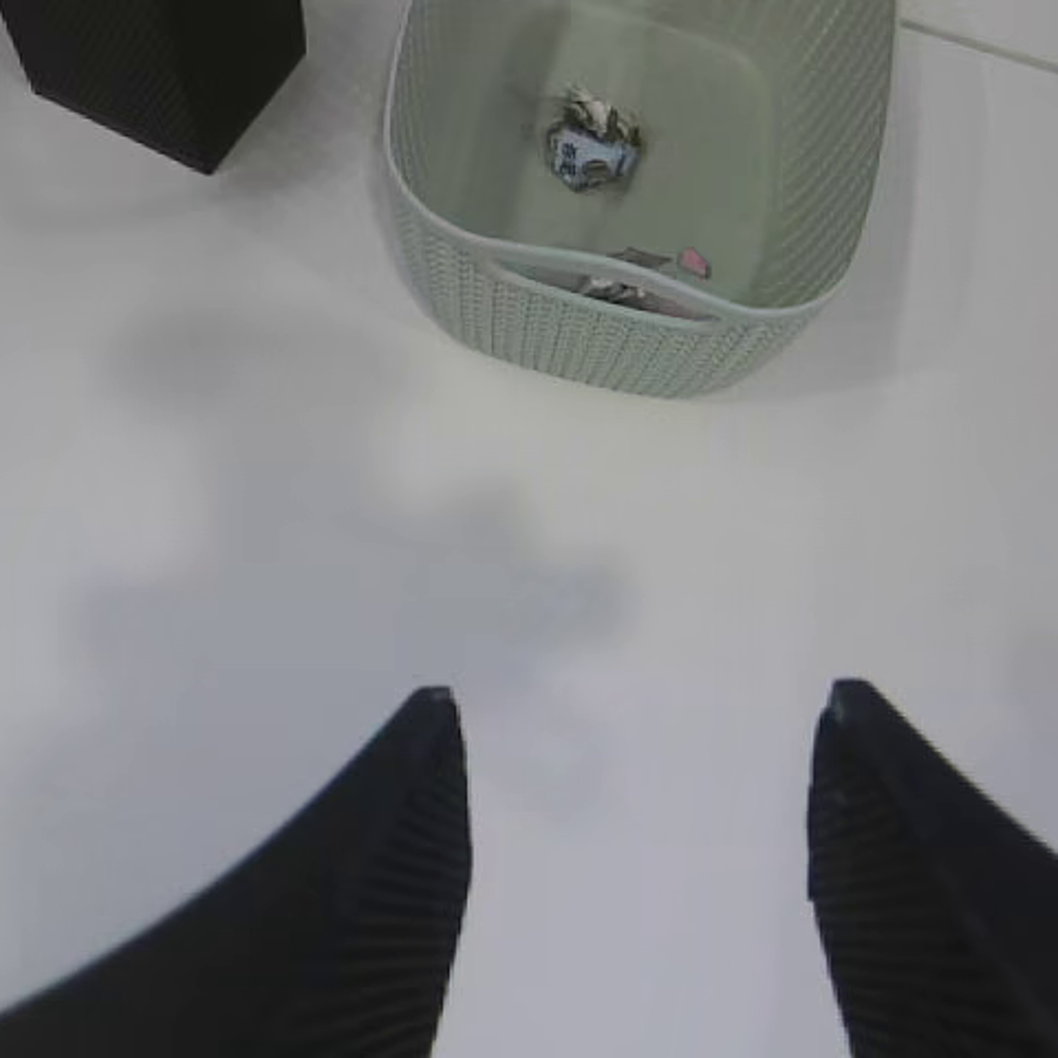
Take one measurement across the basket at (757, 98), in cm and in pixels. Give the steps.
Real span ≈ 14.9 cm
Edge pixels: (395, 198), (869, 198)
Apparent span = 869 − 395 = 474 px
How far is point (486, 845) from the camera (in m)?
0.333
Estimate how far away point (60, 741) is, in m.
0.321
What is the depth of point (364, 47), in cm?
43.4
